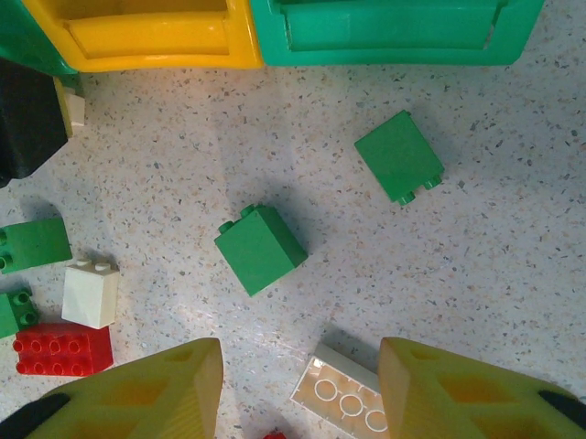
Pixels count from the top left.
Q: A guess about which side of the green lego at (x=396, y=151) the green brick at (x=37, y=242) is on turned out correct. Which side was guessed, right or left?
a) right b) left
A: b
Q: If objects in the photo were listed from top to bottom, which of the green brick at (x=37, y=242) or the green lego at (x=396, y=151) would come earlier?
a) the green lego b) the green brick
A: a
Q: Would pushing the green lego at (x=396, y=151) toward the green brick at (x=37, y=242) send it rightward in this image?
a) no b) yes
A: a
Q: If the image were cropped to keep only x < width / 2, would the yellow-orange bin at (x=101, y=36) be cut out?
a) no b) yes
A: a
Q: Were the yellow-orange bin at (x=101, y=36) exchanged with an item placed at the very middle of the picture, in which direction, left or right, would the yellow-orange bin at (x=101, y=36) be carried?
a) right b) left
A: a
